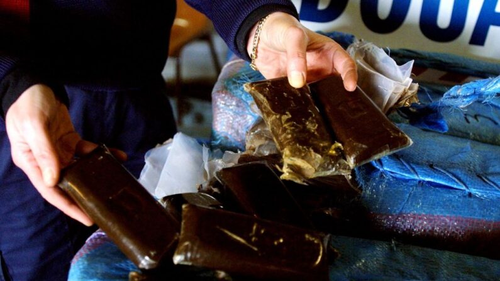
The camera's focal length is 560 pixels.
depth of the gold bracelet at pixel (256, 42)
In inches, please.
about 25.7 in

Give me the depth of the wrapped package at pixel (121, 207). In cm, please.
about 47.9 cm

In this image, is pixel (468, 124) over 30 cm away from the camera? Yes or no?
yes

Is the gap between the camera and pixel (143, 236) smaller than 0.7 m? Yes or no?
yes

